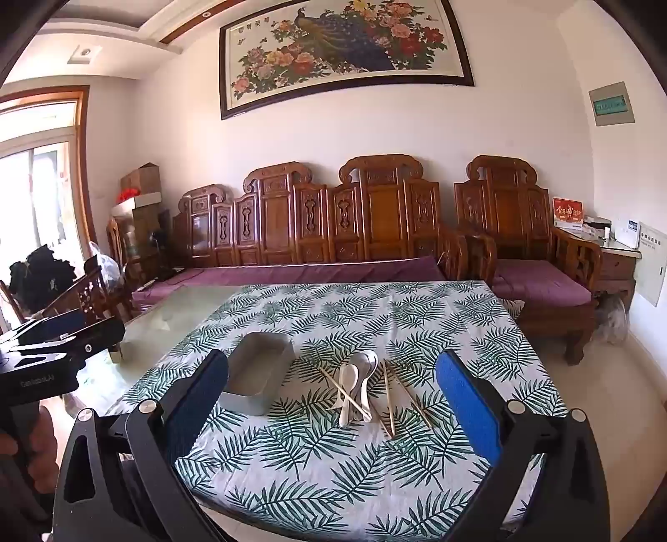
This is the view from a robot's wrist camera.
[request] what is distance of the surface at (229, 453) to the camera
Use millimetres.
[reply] Roughly 331 mm from the viewpoint.
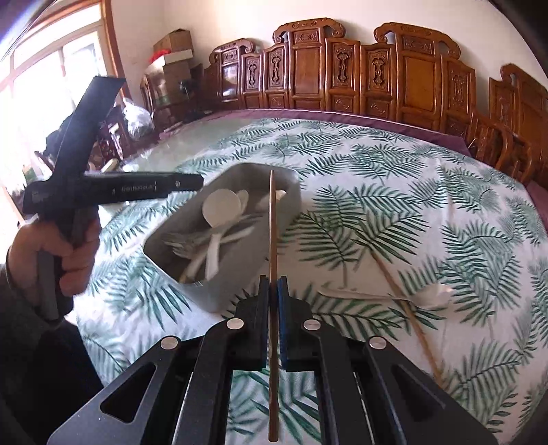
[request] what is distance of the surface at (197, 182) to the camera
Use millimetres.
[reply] Roughly 208 mm from the viewpoint.
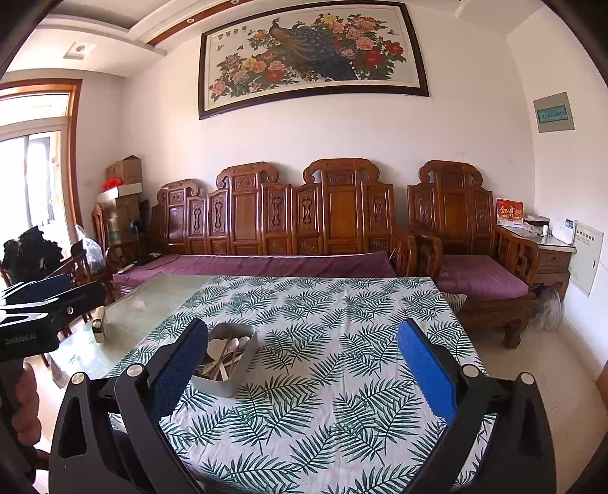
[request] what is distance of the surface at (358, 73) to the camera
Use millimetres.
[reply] Roughly 1250 mm from the viewpoint.
